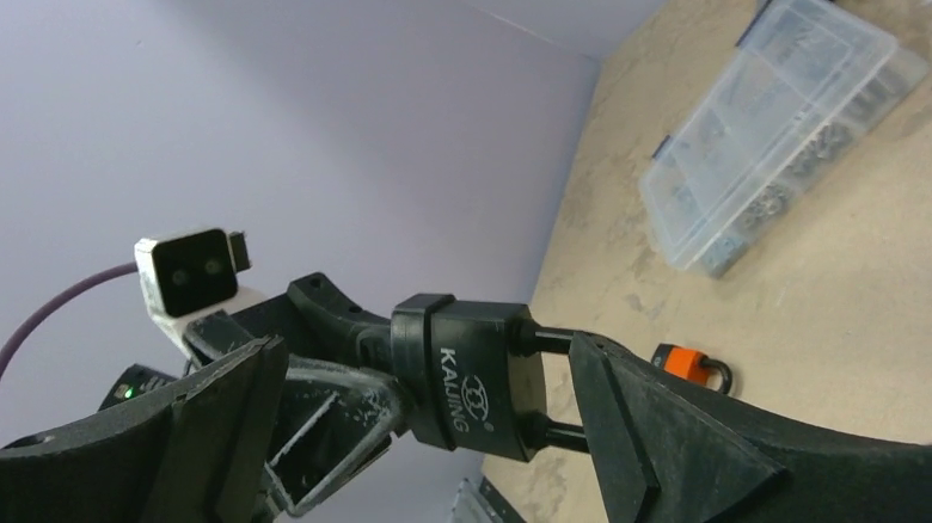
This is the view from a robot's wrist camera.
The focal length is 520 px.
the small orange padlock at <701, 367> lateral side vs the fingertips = right
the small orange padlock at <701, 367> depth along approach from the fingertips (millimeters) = 115
